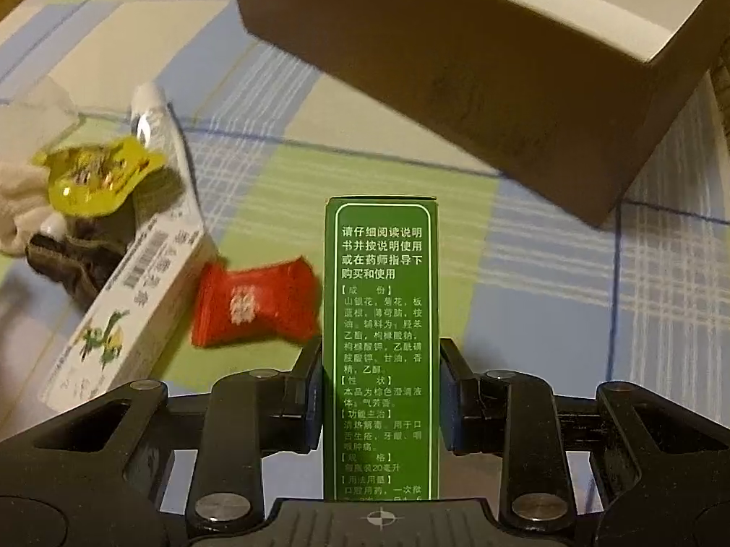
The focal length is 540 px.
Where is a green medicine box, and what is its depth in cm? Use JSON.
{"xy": [381, 337], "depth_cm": 12.4}
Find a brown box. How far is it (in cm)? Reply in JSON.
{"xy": [453, 33], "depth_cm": 27.4}
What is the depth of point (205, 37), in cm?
45.0
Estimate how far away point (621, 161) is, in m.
0.248
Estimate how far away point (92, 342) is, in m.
0.239
